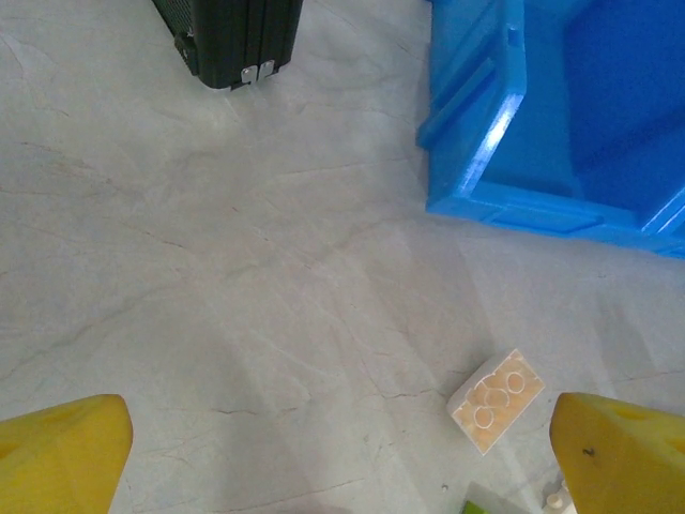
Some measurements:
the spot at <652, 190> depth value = 27.1 cm
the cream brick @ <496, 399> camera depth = 26.4 cm
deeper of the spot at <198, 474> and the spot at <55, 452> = the spot at <198, 474>
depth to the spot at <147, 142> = 26.4 cm
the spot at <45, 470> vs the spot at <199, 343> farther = the spot at <199, 343>
